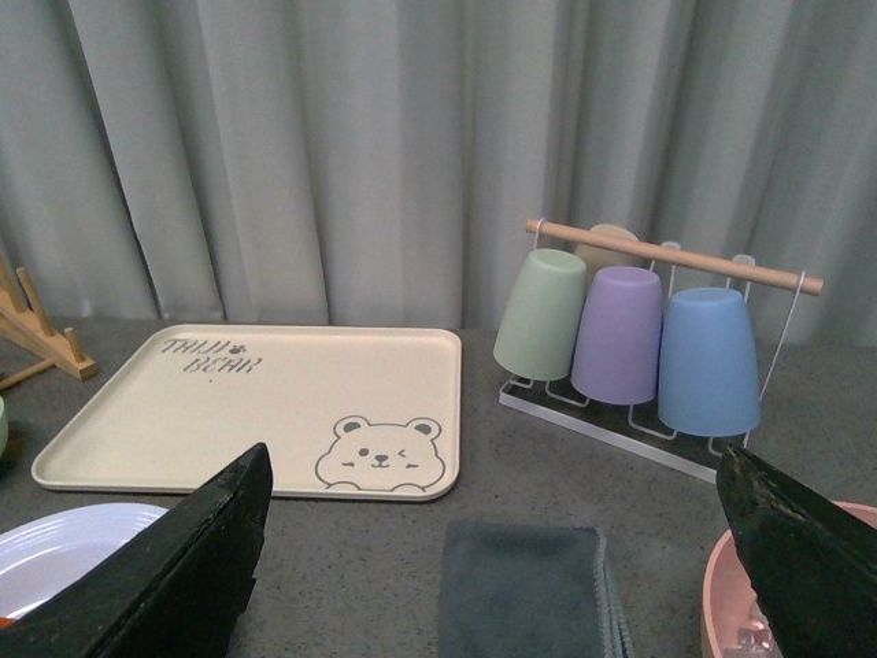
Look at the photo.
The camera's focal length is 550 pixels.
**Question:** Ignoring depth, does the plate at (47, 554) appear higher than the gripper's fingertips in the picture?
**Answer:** No.

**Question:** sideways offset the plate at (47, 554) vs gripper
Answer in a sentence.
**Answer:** The left/right displacement of the plate at (47, 554) relative to the tool tip is 0.29 meters left.

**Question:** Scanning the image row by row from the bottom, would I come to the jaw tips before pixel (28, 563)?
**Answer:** No.

